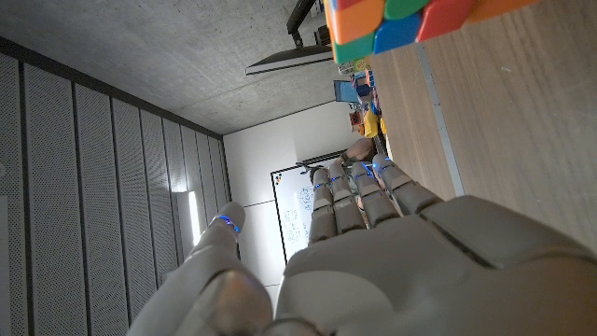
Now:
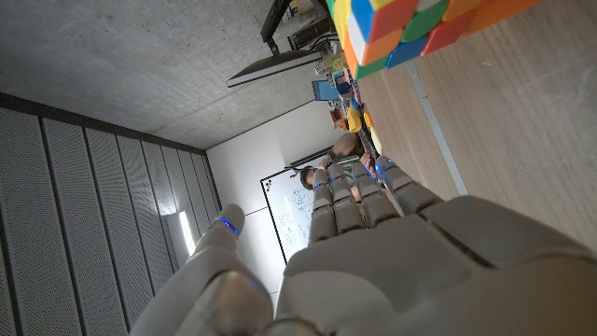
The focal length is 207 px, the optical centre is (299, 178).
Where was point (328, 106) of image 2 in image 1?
[348, 109]
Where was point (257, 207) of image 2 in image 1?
[265, 199]
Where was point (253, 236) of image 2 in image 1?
[257, 229]
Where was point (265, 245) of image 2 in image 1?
[268, 238]
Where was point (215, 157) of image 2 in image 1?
[231, 144]
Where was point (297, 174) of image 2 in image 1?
[307, 171]
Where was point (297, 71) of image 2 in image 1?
[320, 68]
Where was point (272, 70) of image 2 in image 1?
[292, 62]
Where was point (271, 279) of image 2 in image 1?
[273, 274]
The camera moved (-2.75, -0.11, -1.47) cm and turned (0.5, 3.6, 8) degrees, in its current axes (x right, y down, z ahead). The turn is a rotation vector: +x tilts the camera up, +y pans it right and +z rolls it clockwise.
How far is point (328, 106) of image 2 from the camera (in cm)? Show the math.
Match in image 1: (348, 109)
Lens distortion: small, but non-square pixels can throw off triangulation
Depth ≈ 252.2 cm
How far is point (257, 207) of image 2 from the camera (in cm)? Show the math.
Match in image 1: (265, 199)
Lens distortion: small
With the camera's turn undone = (265, 199) rotated by (-0.5, -3.6, -8) degrees = (255, 207)
Shift in x = 255 − 257 = -2 px, too small to triangulate
Depth ≈ 252.5 cm
